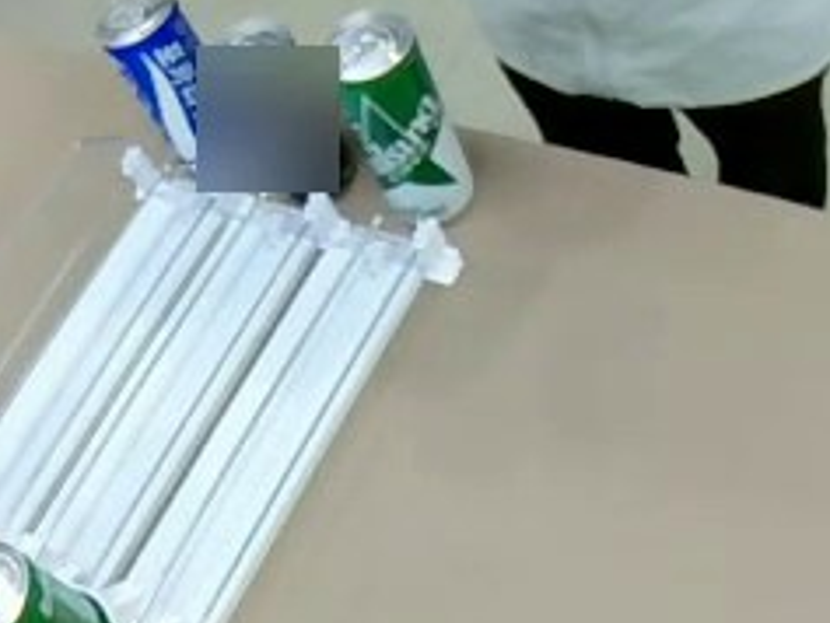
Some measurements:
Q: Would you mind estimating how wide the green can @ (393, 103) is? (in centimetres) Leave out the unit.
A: 5.2
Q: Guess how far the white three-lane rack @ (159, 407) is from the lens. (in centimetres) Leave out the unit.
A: 72.8
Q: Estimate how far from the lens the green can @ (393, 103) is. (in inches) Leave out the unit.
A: 25.4
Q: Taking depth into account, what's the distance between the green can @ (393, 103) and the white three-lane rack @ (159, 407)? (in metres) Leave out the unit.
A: 0.222
